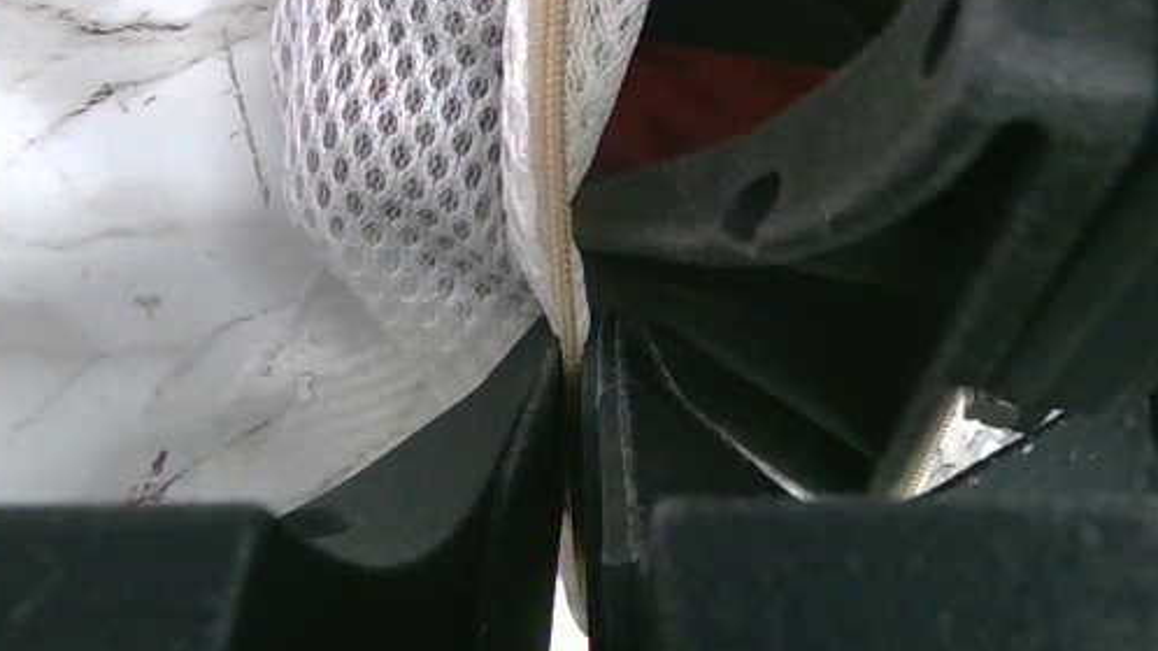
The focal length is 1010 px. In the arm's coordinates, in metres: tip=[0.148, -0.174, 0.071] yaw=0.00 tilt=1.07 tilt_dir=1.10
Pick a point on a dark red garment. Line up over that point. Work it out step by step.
Dark red garment: at (698, 96)
Where the gripper would land: (580, 328)
Offset right in the image ~ 0.047 m
Offset up in the image ~ 0.040 m
Image right, in the arm's axes = (cos(yaw), sin(yaw)) = (cos(0.00), sin(0.00)) = (1.000, 0.000)
Image up, in the arm's axes = (-sin(yaw), cos(yaw)) = (0.000, 1.000)
Move = offset right * image right + offset up * image up = 0.047 * (1.000, 0.000) + 0.040 * (0.000, 1.000) = (0.047, 0.040) m
Target = tip + move = (0.148, -0.174) + (0.047, 0.040) = (0.195, -0.134) m
Distance to move = sqrt(0.047**2 + 0.040**2) = 0.062 m
Lined up to begin with (within 0.02 m)? 0.062 >= 0.02, so no
